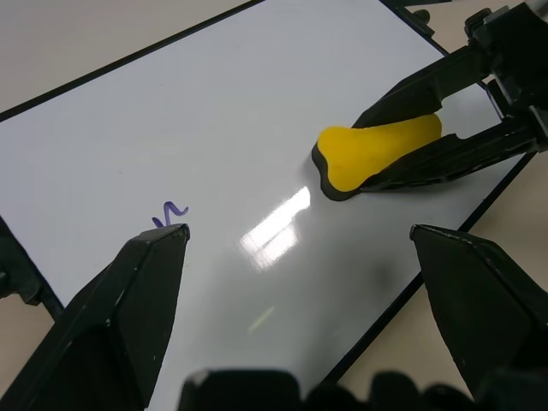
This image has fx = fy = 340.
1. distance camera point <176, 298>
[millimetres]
It's 92mm away.
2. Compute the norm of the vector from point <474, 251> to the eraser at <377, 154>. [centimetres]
Roughly 10.2cm in a straight line.
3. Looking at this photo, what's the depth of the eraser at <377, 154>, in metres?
It's roughly 0.170m from the lens.
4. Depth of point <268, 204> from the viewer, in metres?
0.168m.
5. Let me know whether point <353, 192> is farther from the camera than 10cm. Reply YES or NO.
YES
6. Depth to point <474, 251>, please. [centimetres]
Roughly 7.6cm from the viewpoint.
